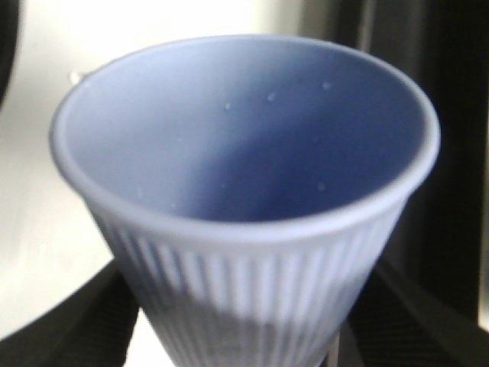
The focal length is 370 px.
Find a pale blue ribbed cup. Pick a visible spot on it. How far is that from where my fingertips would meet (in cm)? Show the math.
Where the fingertips would meet: pixel (249, 277), depth ≈ 11.7 cm
Pale blue ribbed cup: pixel (245, 168), depth ≈ 13.0 cm
Forward = object depth − fingertip depth = 13.0 − 11.7 = 1.3 cm
Right of the fingertips ≈ -0.1 cm
Down from the fingertips ≈ -3.4 cm
Total distance = √(forward² + right² + down²) = √(1.3² + (-0.1)² + (-3.4)²) = 3.6 cm
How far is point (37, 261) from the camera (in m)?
0.363
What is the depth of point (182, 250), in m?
0.057
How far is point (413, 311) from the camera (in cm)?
7.9
